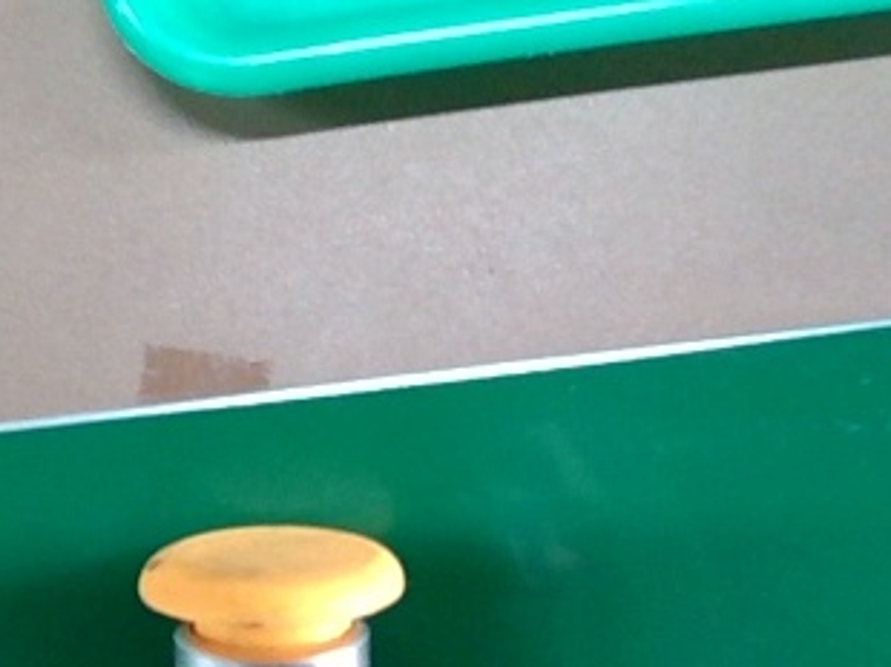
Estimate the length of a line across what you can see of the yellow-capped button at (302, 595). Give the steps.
Real size ≈ 3.8 cm
Edge pixels: (139, 595), (400, 595)
Size in the image = 400 - 139 = 261 px
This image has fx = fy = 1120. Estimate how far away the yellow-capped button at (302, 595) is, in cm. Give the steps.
Distance = focal length · real size / size in the image = 1120 · 3.8 / 261 = 16.3 cm
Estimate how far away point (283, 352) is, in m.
0.255
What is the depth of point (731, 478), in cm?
18.4
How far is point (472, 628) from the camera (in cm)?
18.5
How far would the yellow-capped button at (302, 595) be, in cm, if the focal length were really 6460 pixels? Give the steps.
Distance = focal length · real size / size in the image = 6460 · 3.8 / 261 = 94.1 cm
